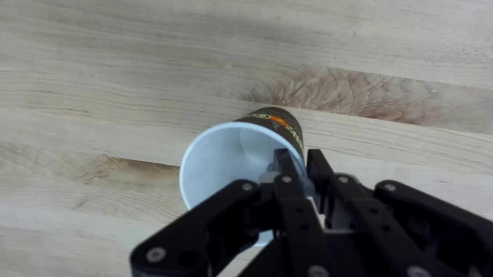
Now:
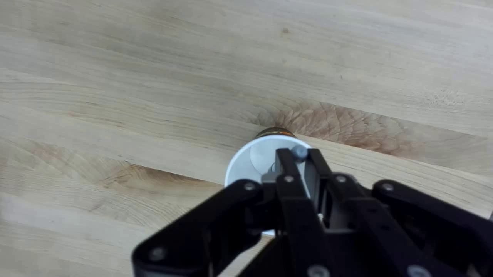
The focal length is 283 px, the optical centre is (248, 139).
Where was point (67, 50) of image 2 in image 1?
[0, 26]
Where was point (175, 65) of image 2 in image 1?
[139, 34]
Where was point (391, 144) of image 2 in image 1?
[416, 111]
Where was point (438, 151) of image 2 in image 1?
[473, 116]
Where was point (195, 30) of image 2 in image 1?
out of view
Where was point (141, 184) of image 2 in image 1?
[125, 177]
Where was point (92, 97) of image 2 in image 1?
[46, 83]
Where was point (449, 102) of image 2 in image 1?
[492, 54]
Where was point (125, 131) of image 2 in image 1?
[95, 121]
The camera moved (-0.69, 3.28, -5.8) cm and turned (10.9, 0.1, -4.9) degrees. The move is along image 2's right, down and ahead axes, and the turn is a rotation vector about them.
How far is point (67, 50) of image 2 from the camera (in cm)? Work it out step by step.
Same point in image 1: (0, 26)
Lens distortion: small
Without the rotation = (0, 26) rotated by (-10.9, -0.1, 4.9) degrees = (22, 65)
Shift in x = 22 - 67 = -45 px
Pixels from centre = 22 - 248 = -226 px
Depth = (focal length * move right - pixels from centre * move ahead) / shift = (283 * (-0.69) - (-226) * (-5.8)) / (-45) = (-195.27 - 1310.8) / (-45) = -1506.07 / (-45) = 33.5 cm
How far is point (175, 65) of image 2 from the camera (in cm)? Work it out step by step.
Same point in image 1: (139, 34)
Lens distortion: small
Without the rotation = (139, 34) rotated by (-10.9, -0.1, 4.9) degrees = (151, 83)
Shift in x = 151 - 175 = -24 px
Pixels from centre = 151 - 248 = -97 px
Depth = (focal length * move right - pixels from centre * move ahead) / shift = (283 * (-0.69) - (-97) * (-5.8)) / (-24) = (-195.27 - 562.6) / (-24) = -757.87 / (-24) = 31.6 cm
